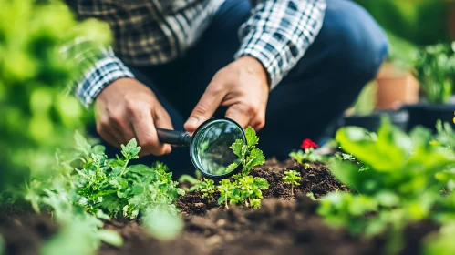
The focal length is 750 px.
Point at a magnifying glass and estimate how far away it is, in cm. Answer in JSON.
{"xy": [210, 146], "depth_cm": 114.7}
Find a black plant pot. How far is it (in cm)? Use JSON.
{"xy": [377, 119], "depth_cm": 186.0}
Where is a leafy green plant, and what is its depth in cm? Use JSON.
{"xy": [122, 182], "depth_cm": 99.1}
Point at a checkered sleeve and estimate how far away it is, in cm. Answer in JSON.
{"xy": [100, 76], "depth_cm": 132.3}
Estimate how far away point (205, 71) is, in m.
1.544
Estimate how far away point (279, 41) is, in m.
1.369
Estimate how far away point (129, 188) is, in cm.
99.1
